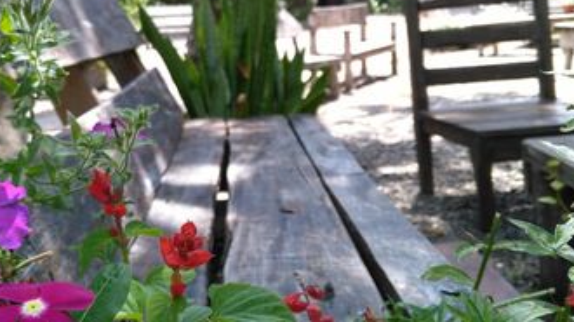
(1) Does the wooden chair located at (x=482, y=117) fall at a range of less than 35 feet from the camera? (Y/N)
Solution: Y
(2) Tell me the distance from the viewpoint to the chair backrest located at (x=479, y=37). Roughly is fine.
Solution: Around 16 feet
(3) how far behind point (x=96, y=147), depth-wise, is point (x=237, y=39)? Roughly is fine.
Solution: Around 8 feet
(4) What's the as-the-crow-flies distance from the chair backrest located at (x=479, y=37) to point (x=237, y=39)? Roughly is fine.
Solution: Around 3 feet
